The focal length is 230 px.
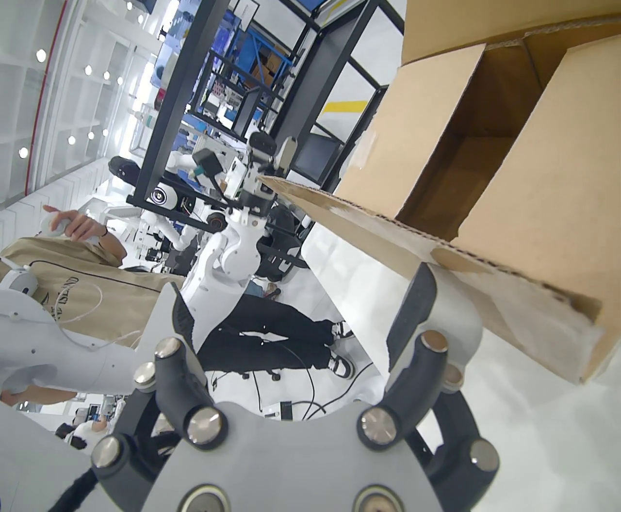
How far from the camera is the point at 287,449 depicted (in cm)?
5.8

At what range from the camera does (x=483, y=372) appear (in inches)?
10.73

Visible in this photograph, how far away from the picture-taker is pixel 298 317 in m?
1.224

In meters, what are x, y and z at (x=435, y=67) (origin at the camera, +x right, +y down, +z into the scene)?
(0.152, -0.223, 0.241)

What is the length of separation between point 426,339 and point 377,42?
8.623 feet

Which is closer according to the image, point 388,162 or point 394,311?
point 388,162

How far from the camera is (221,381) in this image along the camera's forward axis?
2062 millimetres

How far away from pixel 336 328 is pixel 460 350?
1.318m

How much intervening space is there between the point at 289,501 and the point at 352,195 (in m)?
0.295

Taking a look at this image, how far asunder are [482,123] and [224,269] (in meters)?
0.463

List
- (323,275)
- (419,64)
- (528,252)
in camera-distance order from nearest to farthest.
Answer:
(528,252) < (419,64) < (323,275)

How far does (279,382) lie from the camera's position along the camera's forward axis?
1.572 meters

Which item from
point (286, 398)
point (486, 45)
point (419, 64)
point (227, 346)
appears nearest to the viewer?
point (486, 45)

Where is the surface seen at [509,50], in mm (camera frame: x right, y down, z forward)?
(190, -196, 181)

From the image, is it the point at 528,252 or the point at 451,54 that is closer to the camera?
the point at 528,252

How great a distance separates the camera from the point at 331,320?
1.397 meters

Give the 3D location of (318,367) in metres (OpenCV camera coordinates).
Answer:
(0.092, 0.544, 1.245)

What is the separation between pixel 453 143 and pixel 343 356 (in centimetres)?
117.5

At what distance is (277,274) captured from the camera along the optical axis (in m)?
1.885

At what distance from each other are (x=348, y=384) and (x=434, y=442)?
1.025 meters

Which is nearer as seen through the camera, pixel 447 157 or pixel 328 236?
pixel 447 157

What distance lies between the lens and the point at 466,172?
31.8 cm

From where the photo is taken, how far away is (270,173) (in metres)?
0.397
